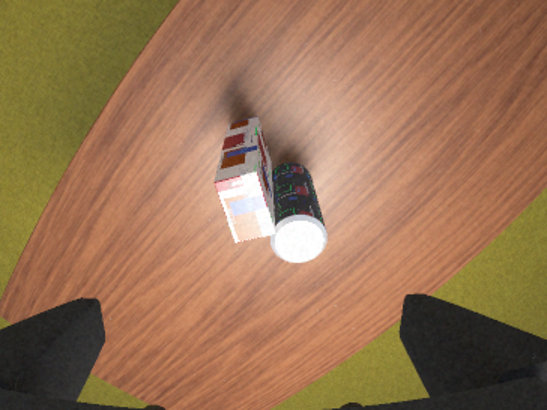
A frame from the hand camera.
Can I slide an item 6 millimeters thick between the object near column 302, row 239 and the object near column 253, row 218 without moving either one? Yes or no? Yes
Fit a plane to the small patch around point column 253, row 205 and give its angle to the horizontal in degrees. 0 degrees
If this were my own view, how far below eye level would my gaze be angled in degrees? 62 degrees
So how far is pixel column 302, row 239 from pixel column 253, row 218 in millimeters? 65 millimeters
